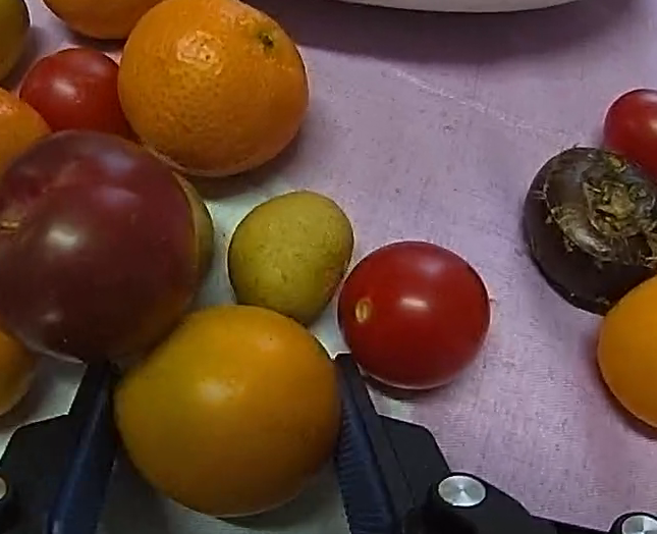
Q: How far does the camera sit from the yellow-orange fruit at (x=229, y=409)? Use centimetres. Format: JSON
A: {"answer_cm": 9}
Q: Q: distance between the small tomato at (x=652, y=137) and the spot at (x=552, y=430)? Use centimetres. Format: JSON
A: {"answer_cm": 8}
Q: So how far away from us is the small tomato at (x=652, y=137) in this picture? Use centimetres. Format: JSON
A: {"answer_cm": 15}
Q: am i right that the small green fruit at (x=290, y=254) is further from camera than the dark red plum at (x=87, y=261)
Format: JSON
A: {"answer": true}
